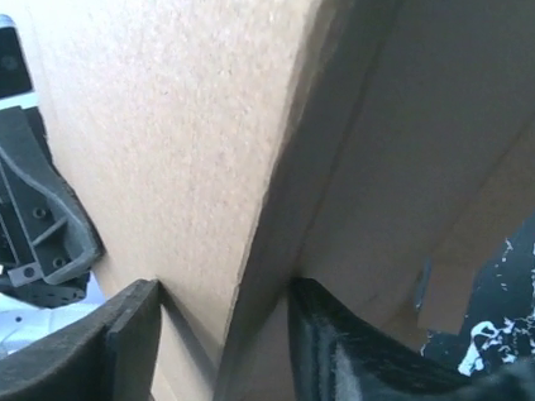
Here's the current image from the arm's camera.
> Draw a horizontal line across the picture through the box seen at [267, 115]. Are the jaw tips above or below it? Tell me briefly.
In the picture, the jaw tips are below the box seen at [267, 115].
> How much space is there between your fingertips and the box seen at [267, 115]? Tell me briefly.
My estimate: 0.080 m.
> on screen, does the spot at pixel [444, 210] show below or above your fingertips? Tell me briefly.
The spot at pixel [444, 210] appears above the fingertips in the shot.
